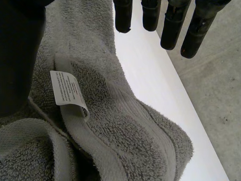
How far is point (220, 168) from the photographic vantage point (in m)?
0.59

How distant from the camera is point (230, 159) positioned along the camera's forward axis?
0.59m

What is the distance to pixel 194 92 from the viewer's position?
2.178 feet

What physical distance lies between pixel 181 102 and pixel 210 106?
0.12 metres

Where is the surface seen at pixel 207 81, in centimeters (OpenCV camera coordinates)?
(30.5, -3.2, 63.7)

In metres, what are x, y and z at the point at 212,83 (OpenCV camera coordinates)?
(0.319, -0.025, 0.628)

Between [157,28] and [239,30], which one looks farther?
[157,28]

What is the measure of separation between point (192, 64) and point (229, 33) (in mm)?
151

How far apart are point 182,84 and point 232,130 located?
0.716 feet

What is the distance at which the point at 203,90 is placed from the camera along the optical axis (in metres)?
0.65

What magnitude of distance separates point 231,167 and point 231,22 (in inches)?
18.68

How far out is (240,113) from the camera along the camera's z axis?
58.0cm

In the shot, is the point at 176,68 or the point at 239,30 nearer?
the point at 239,30

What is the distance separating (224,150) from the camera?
0.60m

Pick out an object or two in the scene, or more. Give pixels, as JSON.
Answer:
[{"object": "towel", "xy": [144, 142]}, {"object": "white printed label", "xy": [69, 93]}, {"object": "bare desk", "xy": [153, 77]}]

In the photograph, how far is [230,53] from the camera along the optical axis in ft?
1.96

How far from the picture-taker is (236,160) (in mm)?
586

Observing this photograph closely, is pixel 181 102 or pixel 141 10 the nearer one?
pixel 181 102
